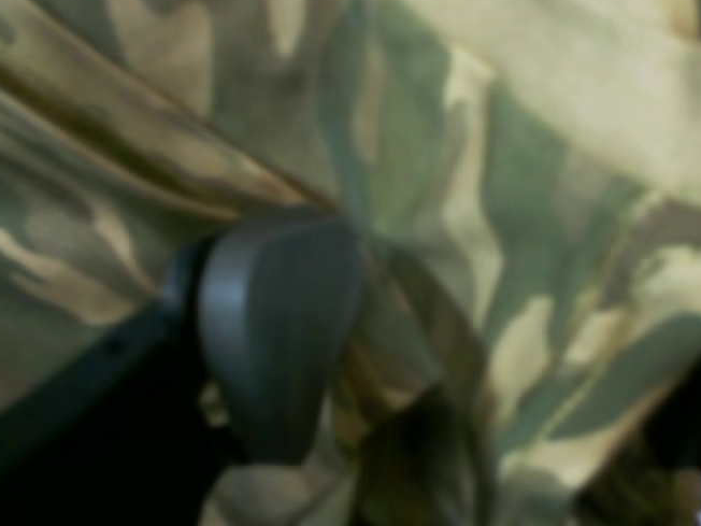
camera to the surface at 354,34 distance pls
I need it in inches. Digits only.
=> 3.9
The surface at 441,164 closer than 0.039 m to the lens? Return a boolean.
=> False
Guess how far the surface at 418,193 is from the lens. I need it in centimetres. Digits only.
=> 10.1
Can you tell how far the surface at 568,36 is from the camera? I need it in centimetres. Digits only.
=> 7.6
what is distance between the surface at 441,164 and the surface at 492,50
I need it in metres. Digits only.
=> 0.019
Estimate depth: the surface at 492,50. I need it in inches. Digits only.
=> 3.4
